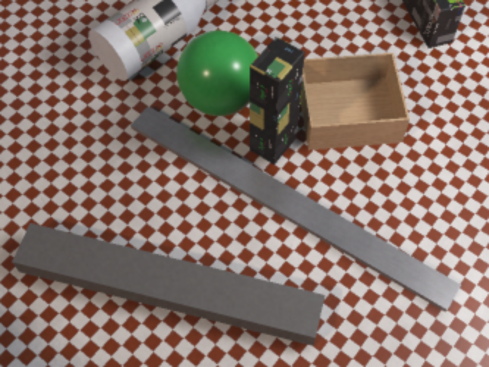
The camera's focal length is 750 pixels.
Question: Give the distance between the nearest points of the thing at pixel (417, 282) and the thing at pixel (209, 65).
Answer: 0.7 inches.

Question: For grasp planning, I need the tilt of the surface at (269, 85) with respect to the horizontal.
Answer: 89 degrees.

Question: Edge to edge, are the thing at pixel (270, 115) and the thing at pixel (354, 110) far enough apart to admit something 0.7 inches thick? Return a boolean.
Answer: False

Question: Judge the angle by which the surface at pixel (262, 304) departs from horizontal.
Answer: 0 degrees.

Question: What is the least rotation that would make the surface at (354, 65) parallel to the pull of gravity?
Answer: 0 degrees.

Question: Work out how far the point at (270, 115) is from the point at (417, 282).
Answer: 6.3 inches.

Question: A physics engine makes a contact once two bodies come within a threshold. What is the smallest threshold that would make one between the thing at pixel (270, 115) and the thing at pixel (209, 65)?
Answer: 0.6 inches.

